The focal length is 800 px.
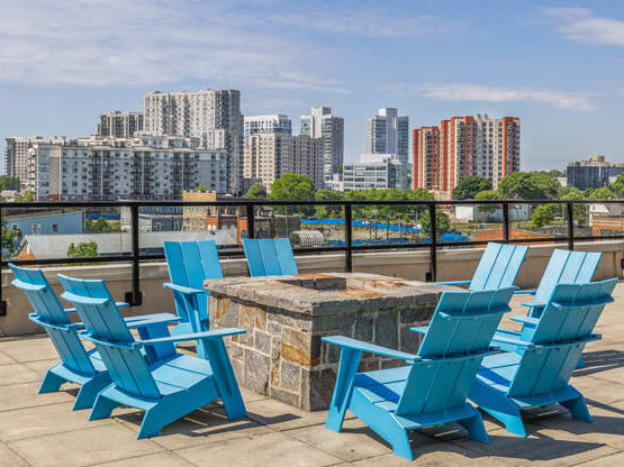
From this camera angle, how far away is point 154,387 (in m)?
4.86

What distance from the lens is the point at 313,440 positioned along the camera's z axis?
4.81 m

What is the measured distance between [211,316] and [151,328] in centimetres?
68

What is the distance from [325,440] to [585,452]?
59.4 inches

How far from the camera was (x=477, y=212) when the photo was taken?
12121mm

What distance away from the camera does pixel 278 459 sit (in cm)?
446

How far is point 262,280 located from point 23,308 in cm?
322

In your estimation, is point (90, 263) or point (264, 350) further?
point (90, 263)

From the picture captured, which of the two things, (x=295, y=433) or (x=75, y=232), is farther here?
(x=75, y=232)

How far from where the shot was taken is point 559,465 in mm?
4405

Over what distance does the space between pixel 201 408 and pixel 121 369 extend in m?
0.86

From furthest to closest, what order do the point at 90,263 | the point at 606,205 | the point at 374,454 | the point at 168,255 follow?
the point at 606,205
the point at 90,263
the point at 168,255
the point at 374,454

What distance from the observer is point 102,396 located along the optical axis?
516 centimetres

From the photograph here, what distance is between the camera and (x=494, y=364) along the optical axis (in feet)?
18.3

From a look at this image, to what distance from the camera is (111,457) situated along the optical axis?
14.6 ft

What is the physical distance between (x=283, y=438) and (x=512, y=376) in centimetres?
160

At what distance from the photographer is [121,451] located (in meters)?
4.56

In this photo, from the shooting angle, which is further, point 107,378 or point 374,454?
point 107,378

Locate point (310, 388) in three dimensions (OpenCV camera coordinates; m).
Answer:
(-0.01, 1.06, 5.45)

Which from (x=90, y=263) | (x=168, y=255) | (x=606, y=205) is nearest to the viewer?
(x=168, y=255)

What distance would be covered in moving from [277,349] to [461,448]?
1.58 m

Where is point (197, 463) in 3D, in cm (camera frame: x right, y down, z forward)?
(-63, 126, 439)

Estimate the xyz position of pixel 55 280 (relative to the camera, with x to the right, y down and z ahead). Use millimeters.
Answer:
(-2754, 501, 8573)
